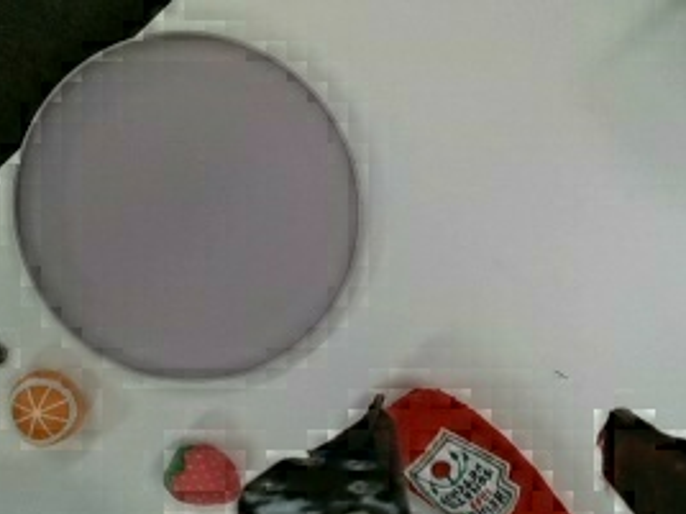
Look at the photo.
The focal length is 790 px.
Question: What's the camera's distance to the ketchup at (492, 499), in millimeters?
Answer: 565 millimeters.

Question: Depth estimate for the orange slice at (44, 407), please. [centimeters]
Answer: 57.0 centimeters.

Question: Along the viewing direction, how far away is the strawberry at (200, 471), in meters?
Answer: 0.575 meters.

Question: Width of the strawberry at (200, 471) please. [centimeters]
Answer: 5.4 centimeters.

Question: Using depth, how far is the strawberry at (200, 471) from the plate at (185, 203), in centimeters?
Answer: 19.4 centimeters.

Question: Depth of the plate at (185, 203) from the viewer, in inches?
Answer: 21.2 inches.

